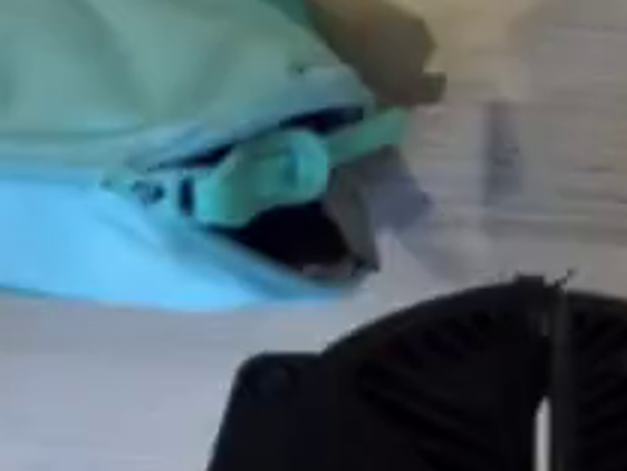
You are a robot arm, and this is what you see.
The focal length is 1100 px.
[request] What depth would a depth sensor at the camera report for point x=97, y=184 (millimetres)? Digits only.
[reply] 224
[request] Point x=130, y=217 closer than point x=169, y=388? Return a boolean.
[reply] True
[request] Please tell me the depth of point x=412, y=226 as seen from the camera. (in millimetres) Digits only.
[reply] 305
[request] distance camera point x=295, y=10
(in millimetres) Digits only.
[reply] 283
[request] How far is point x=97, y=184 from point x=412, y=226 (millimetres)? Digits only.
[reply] 106
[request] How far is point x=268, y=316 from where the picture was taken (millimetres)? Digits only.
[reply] 324
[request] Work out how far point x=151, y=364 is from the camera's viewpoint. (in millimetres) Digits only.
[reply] 337
